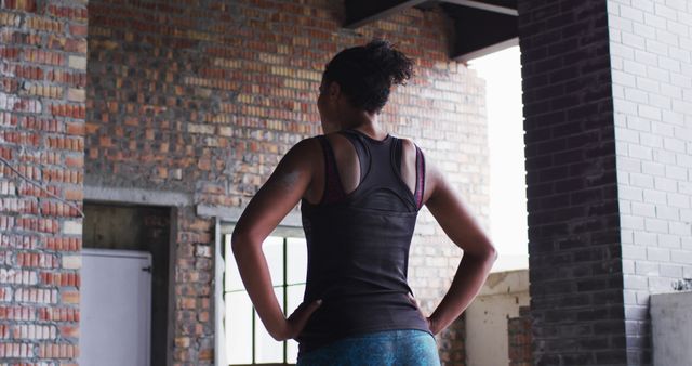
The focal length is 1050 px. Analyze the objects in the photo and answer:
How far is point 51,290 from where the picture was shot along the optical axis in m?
4.82

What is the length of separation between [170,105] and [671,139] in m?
4.04

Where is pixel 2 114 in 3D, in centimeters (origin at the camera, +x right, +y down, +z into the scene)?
(-158, -32, 485)

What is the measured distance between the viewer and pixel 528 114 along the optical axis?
233 inches

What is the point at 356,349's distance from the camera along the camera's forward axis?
87.6 inches

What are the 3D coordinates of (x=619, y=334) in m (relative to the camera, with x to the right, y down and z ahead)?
(1.39, 0.77, 5.37)

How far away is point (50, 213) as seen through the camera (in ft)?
16.0

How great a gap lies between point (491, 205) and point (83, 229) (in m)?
3.96

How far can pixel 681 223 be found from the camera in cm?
574

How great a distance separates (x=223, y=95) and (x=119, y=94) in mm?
889

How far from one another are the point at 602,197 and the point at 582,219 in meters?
0.17

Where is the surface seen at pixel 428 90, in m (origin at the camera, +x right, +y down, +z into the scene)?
(0.76, -0.85, 9.73)

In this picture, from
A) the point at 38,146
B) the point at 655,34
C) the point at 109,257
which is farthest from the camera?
the point at 109,257

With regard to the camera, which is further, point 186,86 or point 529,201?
point 186,86

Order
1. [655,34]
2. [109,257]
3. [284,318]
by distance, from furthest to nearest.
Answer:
[109,257], [655,34], [284,318]

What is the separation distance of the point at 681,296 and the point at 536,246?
2.68ft

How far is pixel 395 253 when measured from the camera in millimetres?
2334

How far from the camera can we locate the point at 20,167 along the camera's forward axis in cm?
484

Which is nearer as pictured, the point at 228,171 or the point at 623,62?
the point at 623,62

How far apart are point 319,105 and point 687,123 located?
3.94m

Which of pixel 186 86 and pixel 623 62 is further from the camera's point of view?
pixel 186 86

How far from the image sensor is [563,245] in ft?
18.6

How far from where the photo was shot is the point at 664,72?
582 cm
